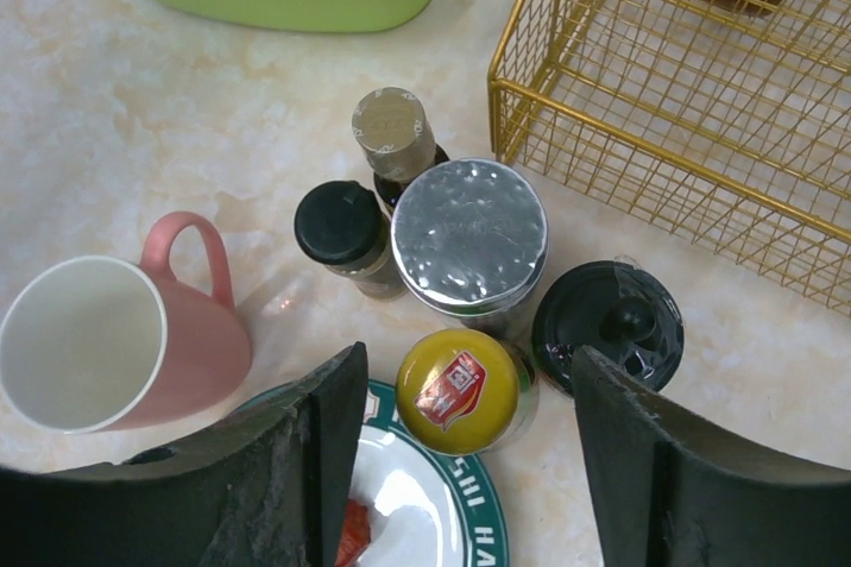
Suppose a robot must pull the pink mug, not push it, so it lines up with the image centre. Which side of the pink mug should the gripper hold, right or left?
A. right
B. left
Answer: A
If the pink mug tows the yellow-lidded jar behind it, which way is the pair heading in the image, right or left?
A. left
B. right
Answer: A
Would a student be correct in claiming the camera is closer to the pink mug than to the yellow-lidded jar?
A. no
B. yes
Answer: A
If a depth image from this camera shows near things brighter, would the pink mug appear brighter than the yellow-lidded jar?
A. yes
B. no
Answer: B
